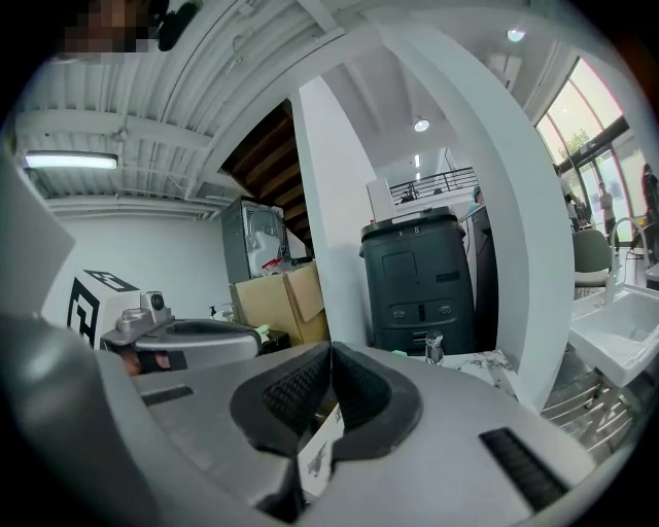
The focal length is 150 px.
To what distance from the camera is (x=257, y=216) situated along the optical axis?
1476 mm

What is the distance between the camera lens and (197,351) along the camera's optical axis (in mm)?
77

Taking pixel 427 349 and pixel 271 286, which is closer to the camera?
pixel 427 349

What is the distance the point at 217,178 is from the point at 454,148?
21.874 ft

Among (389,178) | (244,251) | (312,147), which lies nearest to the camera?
(312,147)

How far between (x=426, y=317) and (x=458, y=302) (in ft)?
0.559

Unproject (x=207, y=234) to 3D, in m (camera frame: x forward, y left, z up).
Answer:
(2.595, 2.458, 0.596)

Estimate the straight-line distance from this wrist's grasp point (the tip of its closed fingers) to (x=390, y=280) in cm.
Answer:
71.0

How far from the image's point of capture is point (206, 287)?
2.438 meters

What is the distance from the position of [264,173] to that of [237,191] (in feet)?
2.930

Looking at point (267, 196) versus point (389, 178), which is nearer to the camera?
point (267, 196)

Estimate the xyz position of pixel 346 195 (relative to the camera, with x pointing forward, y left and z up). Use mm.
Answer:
(1199, -124, 561)

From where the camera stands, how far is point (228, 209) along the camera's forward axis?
146.1 centimetres

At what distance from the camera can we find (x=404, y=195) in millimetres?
5095

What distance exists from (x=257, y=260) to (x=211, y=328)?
1439 millimetres

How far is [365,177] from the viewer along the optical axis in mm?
2010

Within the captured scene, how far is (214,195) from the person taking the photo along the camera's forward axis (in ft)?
7.125

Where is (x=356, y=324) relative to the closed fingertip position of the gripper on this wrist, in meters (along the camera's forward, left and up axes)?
(0.867, -0.175, -0.344)

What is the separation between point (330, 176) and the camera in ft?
3.286

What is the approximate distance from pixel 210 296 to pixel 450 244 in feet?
11.326

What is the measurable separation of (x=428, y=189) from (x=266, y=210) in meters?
5.619

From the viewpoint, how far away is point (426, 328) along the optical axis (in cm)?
66.7

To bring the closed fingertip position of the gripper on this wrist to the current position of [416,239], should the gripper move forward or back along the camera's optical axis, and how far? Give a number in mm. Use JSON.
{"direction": "forward", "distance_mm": 571}

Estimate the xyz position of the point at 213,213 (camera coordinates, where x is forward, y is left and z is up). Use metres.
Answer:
(2.473, 2.230, 0.961)

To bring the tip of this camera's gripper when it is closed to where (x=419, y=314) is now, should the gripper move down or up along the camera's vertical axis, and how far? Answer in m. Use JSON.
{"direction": "down", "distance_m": 0.194}

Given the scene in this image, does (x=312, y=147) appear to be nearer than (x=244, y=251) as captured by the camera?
Yes

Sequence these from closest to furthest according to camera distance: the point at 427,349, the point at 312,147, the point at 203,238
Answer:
1. the point at 427,349
2. the point at 312,147
3. the point at 203,238
